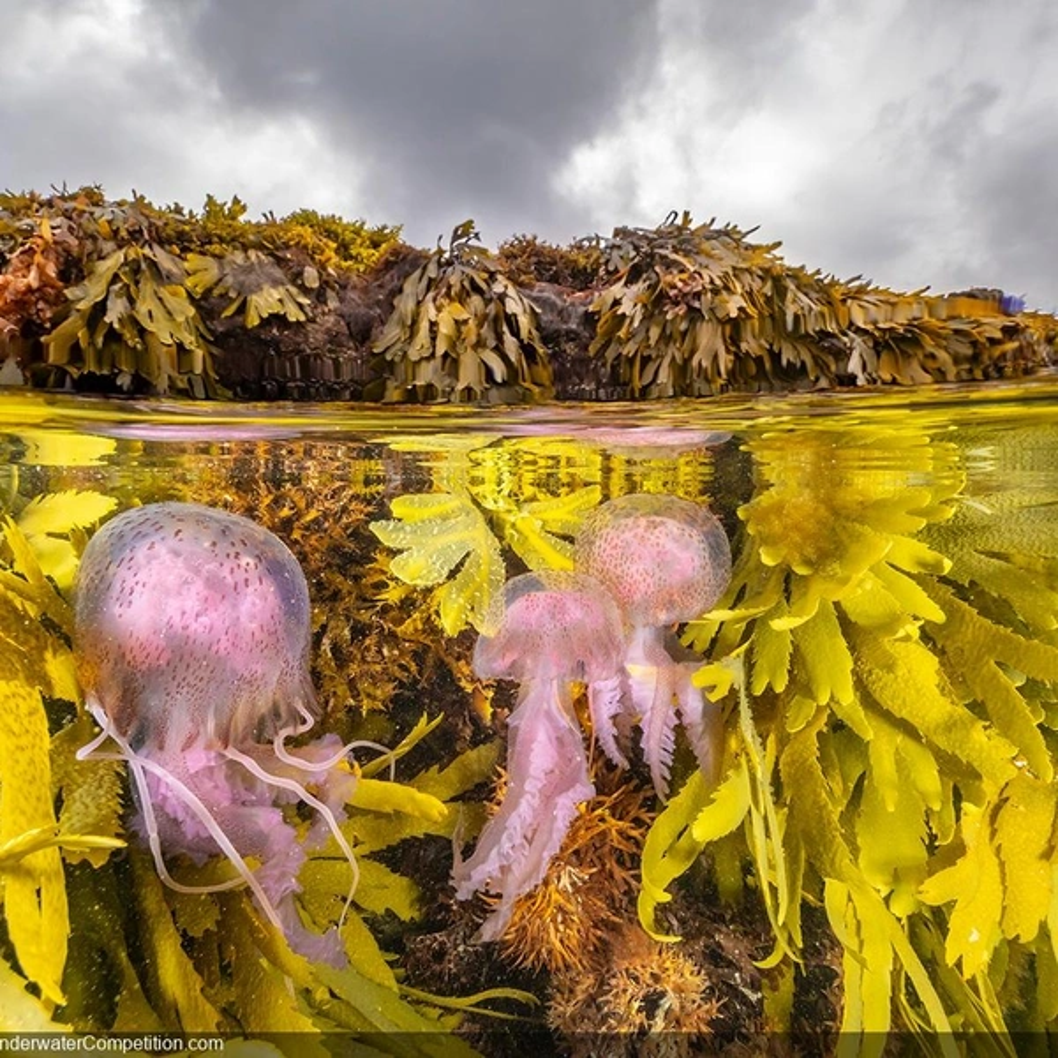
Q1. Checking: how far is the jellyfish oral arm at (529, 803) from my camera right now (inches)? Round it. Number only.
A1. 13

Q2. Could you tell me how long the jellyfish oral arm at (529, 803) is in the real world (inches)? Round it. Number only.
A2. 4

